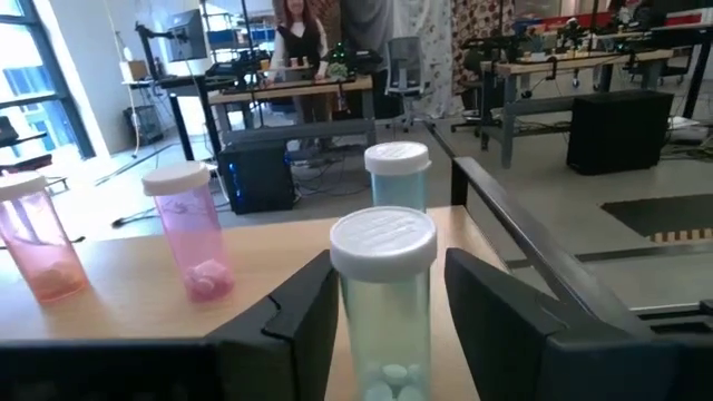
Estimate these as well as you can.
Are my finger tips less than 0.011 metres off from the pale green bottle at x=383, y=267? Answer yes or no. no
